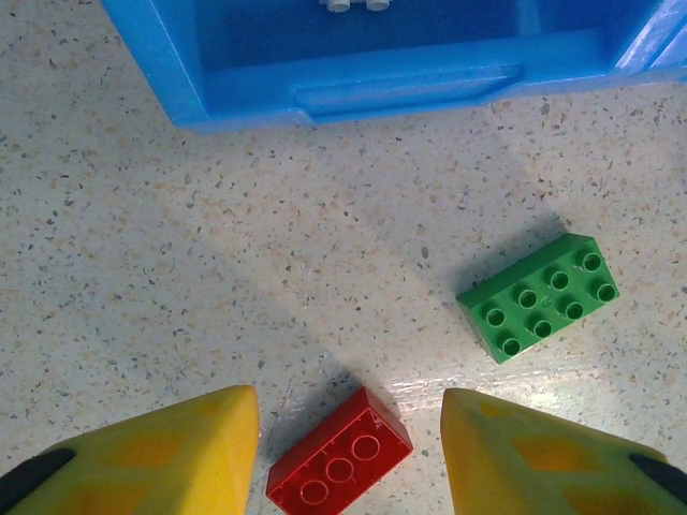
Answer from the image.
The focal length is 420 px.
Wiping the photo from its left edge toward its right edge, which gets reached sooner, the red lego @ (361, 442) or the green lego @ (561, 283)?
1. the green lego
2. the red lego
2.
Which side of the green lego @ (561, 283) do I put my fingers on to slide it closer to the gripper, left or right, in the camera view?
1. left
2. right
2.
